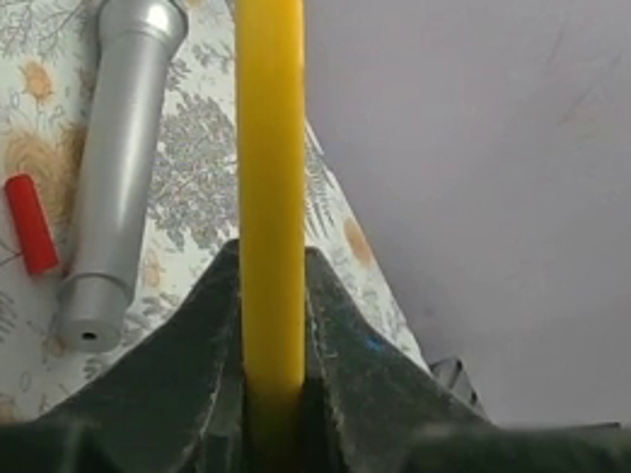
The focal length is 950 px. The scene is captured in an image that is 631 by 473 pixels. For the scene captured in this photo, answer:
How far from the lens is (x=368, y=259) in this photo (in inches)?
29.71

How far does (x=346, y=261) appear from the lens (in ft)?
2.33

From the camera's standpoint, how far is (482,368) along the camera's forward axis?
0.80 m

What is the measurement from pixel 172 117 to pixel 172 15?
0.240 ft

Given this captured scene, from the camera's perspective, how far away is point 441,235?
0.79 meters

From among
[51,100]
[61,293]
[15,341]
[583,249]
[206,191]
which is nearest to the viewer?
[15,341]

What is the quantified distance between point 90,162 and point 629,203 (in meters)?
0.47

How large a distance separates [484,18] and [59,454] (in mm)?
740

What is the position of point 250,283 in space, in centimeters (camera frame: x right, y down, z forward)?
(-0.6, 0.4, 8.8)

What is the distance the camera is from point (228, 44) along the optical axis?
0.67 metres

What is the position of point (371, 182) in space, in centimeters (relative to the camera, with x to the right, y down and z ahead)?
(4.6, -4.6, 79.4)

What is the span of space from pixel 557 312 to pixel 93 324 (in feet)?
1.61

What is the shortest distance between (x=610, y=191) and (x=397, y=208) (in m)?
0.17

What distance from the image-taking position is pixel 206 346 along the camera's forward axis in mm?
100

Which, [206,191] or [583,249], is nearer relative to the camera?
[206,191]

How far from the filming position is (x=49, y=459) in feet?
0.13

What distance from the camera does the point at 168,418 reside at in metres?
0.08

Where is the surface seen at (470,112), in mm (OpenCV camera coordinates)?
(124, -100, 760)

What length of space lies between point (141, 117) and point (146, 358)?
1.167ft

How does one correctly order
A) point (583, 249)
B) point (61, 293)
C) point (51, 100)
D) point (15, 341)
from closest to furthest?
point (15, 341) < point (61, 293) < point (51, 100) < point (583, 249)

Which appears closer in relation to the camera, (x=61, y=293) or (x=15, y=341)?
(x=15, y=341)

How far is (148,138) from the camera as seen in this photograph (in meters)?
0.44
